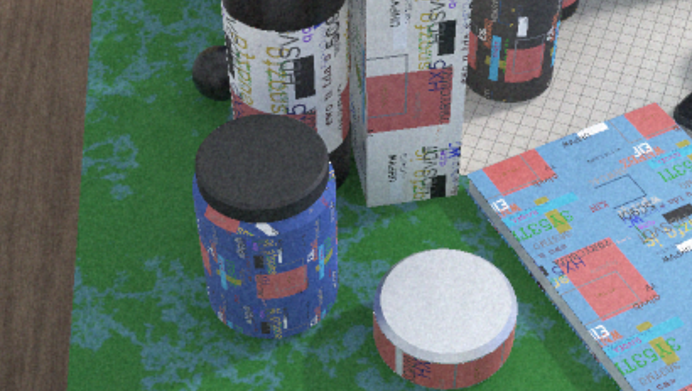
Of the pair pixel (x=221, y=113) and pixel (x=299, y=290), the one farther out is pixel (x=221, y=113).
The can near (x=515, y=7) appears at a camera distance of 83.7 centimetres.
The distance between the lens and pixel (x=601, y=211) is 81.5 centimetres.
